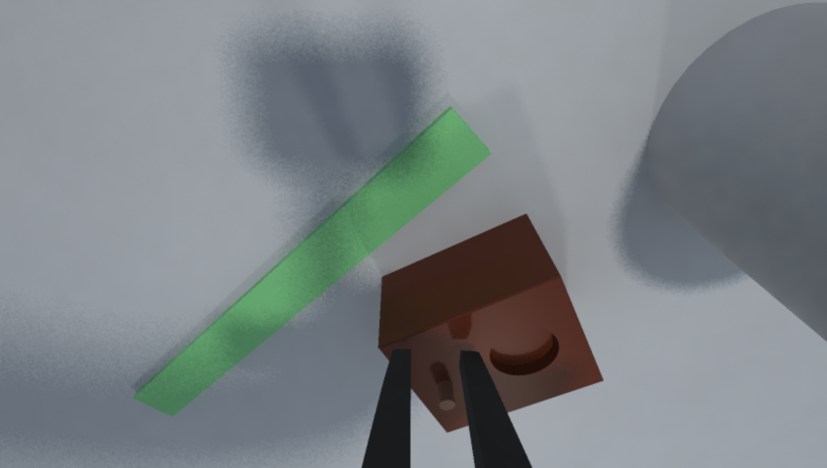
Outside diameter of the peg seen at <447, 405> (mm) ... 5 millimetres
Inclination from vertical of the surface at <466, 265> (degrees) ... 0 deg
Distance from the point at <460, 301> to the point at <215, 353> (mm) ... 118 millimetres
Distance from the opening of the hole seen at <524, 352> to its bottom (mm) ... 5 millimetres
